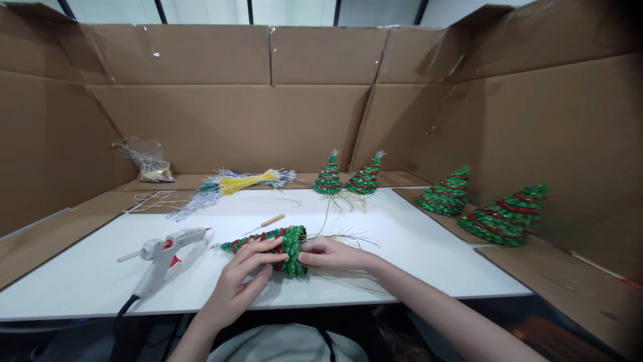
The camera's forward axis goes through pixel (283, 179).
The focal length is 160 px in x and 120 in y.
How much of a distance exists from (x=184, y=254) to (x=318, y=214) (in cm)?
32.9

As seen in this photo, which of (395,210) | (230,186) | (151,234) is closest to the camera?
(151,234)

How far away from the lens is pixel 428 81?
538mm

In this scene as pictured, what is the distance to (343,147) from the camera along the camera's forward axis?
26.96 inches

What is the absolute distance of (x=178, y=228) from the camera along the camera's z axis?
1.283 feet

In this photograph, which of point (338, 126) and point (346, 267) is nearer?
point (346, 267)

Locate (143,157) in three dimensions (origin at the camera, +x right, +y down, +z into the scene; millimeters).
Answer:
(-585, -125, 659)

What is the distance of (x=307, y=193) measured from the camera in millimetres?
557

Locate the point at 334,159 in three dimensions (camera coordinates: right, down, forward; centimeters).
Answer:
(16.7, -8.6, 50.7)

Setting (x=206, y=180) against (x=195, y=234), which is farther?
(x=206, y=180)

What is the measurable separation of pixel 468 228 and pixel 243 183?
2.073 ft

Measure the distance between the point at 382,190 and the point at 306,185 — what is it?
276mm

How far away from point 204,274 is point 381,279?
11.48 inches

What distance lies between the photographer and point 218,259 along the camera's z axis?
0.310 m

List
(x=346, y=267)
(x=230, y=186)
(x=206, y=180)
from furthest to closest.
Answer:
(x=206, y=180) > (x=230, y=186) > (x=346, y=267)

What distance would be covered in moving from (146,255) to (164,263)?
0.151 feet

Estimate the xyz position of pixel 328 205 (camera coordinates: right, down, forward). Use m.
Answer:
(0.139, 0.105, 0.481)

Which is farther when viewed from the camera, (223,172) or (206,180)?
(223,172)

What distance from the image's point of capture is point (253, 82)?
523 mm

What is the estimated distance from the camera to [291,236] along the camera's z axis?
0.838 feet

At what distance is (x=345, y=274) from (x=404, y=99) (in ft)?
2.490

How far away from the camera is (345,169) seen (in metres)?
0.732

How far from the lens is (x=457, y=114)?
0.541 m
